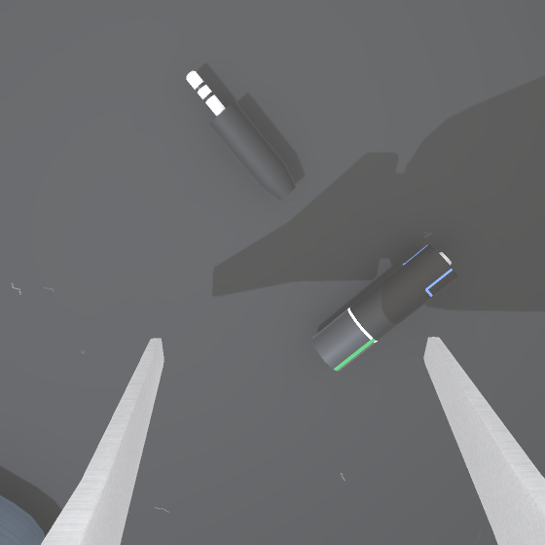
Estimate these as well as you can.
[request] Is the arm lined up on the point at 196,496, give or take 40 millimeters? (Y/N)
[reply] N
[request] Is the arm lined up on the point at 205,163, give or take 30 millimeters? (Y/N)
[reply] N
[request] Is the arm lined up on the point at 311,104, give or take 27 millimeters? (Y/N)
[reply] N
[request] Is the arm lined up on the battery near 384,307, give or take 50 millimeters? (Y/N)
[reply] Y
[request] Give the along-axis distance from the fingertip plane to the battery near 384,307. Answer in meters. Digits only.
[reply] 0.013
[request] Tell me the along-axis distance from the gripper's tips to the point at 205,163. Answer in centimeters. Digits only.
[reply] 3.6
